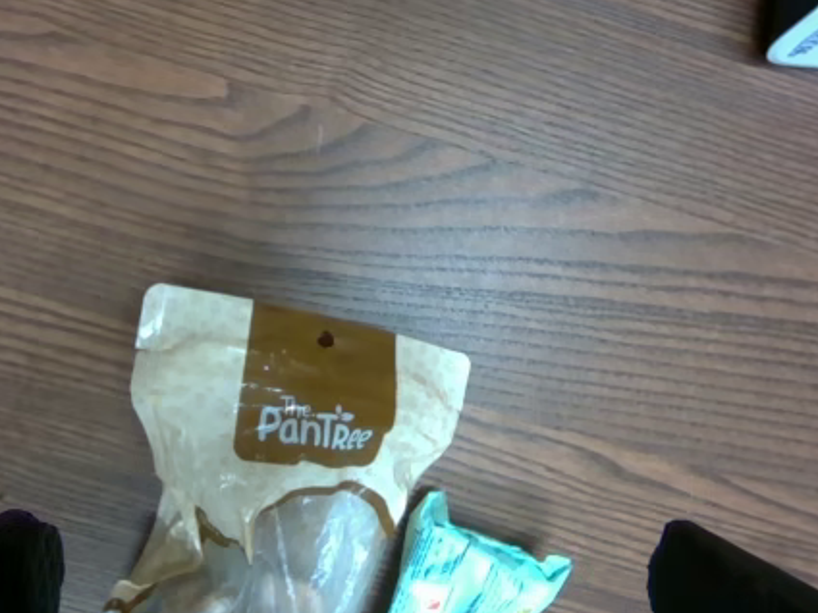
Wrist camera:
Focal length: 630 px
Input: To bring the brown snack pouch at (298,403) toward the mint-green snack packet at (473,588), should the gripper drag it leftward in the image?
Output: no
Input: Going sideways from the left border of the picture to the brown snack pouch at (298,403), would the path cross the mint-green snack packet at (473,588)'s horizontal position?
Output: no
